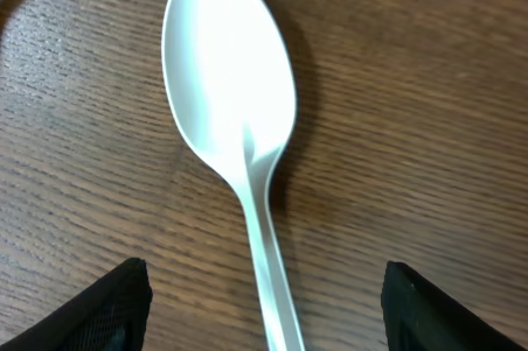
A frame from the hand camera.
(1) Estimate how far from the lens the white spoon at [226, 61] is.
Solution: 11.3 cm.
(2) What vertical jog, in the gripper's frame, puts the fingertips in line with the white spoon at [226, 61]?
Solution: 4.6 cm up.
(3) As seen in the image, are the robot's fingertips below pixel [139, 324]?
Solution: No.
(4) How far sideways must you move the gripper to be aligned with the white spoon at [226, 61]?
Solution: 1.2 cm left.
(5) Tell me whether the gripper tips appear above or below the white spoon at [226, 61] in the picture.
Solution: Below.
